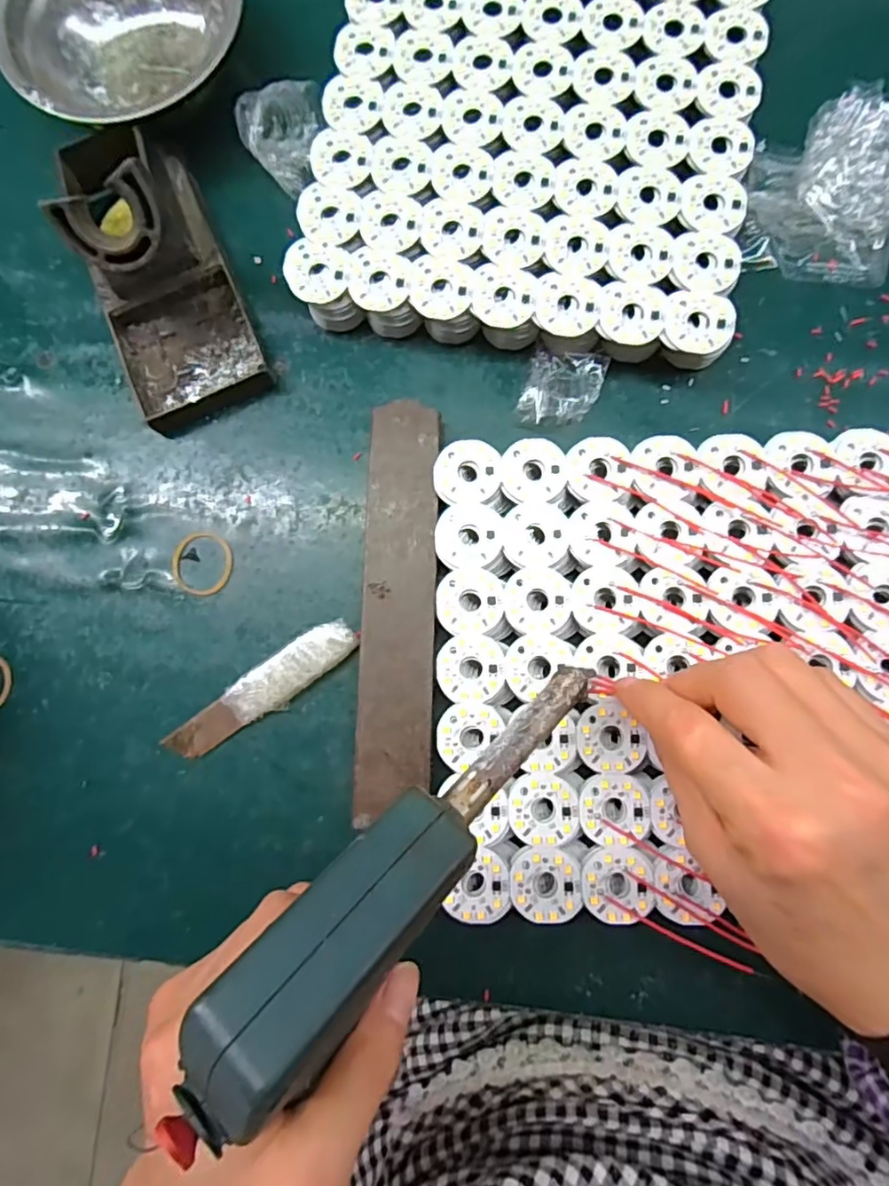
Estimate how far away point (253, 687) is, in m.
0.28
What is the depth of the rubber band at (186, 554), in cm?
29.1
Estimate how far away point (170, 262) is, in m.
0.24
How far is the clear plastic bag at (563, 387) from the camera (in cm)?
28.7
